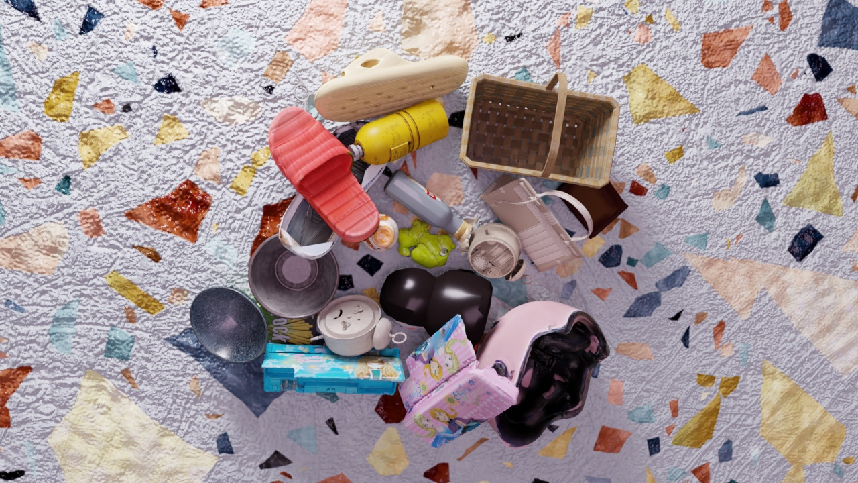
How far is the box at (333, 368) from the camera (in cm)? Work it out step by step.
Opposite edges: (262, 367), (404, 371)
True size: about 23.7 cm
Size in pixels = sqrt((404 - 262)^2 + (371 - 367)^2) = 142 px
Focal length: about 620 px
Depth = focal length * true size / size in pixels = 620 * 23.7 / 142 = 103.5 cm
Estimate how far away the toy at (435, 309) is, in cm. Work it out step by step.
Opposite edges: (382, 286), (489, 311)
True size: about 18.5 cm
Size in pixels = sqrt((489 - 382)^2 + (311 - 286)^2) = 110 px
Depth = focal length * true size / size in pixels = 620 * 18.5 / 110 = 104.3 cm
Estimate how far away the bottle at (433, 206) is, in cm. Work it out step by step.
Opposite edges: (388, 179), (469, 236)
True size: about 16.8 cm
Size in pixels = sqrt((469 - 388)^2 + (236 - 179)^2) = 99 px
Depth = focal length * true size / size in pixels = 620 * 16.8 / 99 = 105.2 cm
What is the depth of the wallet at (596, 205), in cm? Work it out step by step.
Opposite edges: (561, 184), (598, 233)
True size: about 11.2 cm
Size in pixels = sqrt((598 - 561)^2 + (233 - 184)^2) = 61 px
Depth = focal length * true size / size in pixels = 620 * 11.2 / 61 = 113.8 cm
